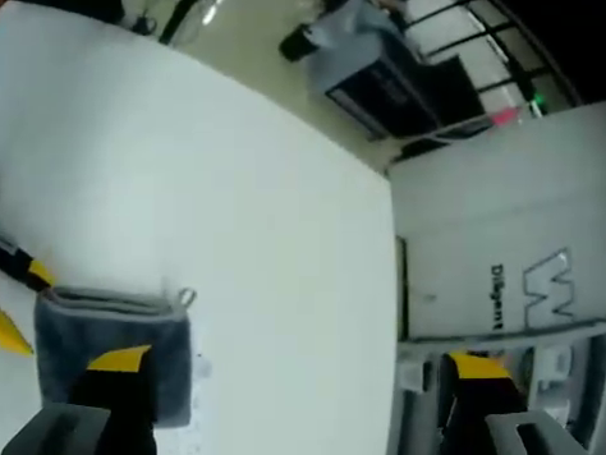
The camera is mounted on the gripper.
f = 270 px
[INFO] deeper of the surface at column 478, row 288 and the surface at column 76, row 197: surface at column 478, row 288
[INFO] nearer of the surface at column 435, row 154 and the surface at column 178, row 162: surface at column 178, row 162
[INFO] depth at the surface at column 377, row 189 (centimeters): 79
